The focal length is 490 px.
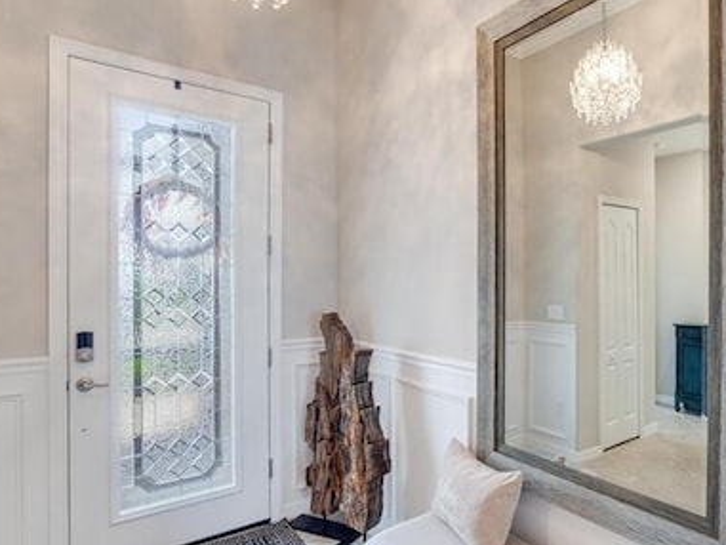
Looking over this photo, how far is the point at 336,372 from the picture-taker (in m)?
2.70

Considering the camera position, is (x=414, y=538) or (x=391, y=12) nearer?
(x=414, y=538)

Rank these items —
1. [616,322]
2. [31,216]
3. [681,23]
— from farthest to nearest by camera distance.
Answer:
[31,216], [616,322], [681,23]

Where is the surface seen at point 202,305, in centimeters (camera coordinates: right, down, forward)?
(-80, 18, 285)

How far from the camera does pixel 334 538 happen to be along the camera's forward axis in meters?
2.74

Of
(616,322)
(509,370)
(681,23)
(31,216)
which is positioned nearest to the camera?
(681,23)

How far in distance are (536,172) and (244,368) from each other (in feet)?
6.32

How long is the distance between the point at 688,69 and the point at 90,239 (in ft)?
8.46

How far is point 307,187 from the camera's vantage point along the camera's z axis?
123 inches

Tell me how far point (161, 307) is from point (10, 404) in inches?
27.4

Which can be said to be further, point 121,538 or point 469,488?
point 121,538

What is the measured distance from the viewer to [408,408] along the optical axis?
2.51 metres

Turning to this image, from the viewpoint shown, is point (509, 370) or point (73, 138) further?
point (73, 138)

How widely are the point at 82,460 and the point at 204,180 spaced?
1466mm

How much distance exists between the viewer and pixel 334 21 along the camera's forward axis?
3.23 m

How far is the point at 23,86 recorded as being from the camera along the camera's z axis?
254cm

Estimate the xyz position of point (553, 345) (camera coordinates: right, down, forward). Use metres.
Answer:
(0.73, 0.28, 1.75)

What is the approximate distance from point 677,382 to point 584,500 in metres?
0.51

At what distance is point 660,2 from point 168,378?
106 inches

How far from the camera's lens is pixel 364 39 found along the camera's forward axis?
2920 millimetres

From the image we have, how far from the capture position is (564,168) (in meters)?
1.72

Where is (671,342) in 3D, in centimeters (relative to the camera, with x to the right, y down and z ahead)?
(93, 21, 133)

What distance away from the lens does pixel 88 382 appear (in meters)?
2.59
